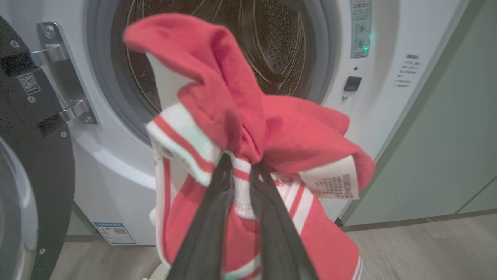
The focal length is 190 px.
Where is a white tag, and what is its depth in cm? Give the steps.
Position in the image: (330, 179)
Opposite edges: (311, 191), (357, 176)
Size in the image = √((357 − 311)² + (191 − 176)²) = 48 px
True size ≈ 2.5 cm
Depth = focal length × true size ÷ size in the image = 190 × 2.5 ÷ 48 = 9.9 cm
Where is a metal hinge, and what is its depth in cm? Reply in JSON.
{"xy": [52, 57], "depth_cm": 21.5}
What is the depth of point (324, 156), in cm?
8.9
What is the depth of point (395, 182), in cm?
42.3
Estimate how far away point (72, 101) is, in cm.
25.4
